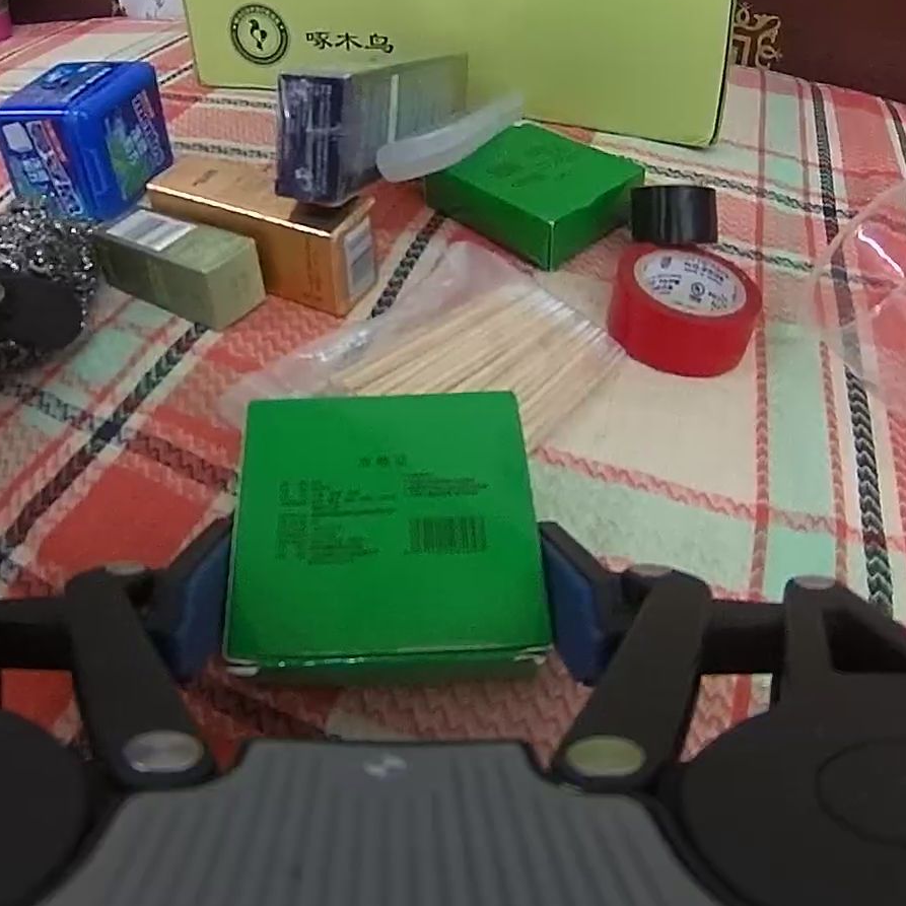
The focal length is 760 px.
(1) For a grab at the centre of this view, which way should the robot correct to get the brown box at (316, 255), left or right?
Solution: left
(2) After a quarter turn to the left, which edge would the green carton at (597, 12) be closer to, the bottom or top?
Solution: top
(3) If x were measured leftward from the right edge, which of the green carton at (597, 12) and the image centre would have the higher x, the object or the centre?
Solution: the centre
